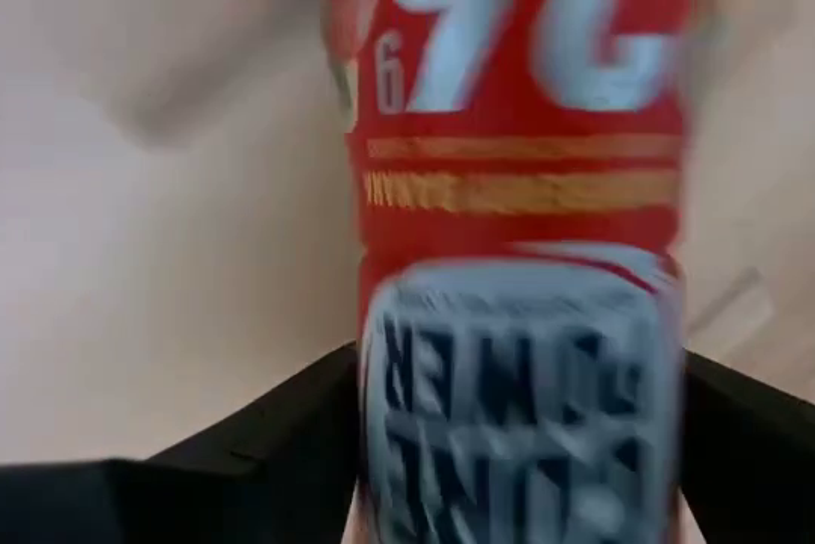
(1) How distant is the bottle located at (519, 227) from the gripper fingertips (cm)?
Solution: Close to 5.2 cm.
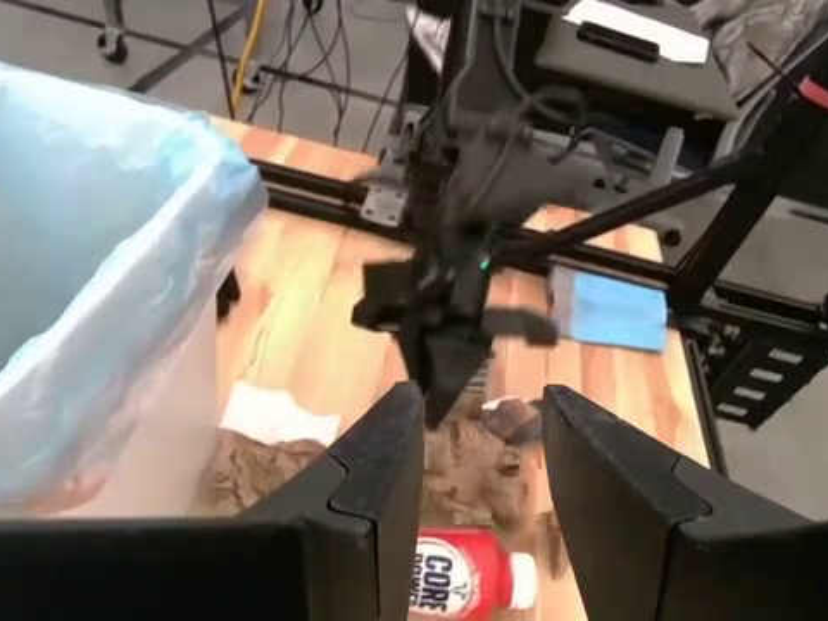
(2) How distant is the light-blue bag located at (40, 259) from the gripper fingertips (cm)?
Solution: Close to 37.9 cm.
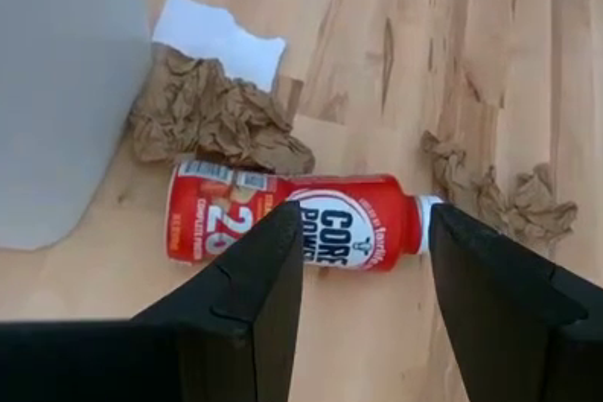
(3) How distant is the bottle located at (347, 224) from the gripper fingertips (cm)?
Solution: Close to 21.4 cm.
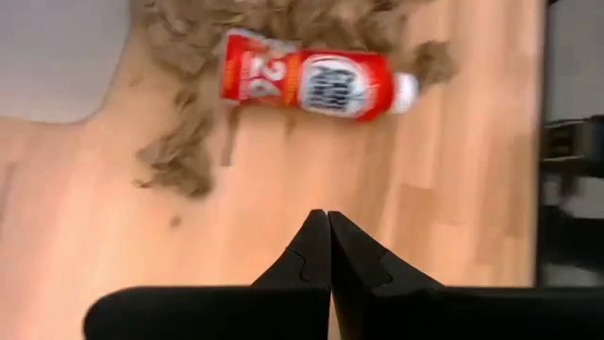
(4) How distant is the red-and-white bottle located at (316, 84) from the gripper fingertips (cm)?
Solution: Close to 19.0 cm.
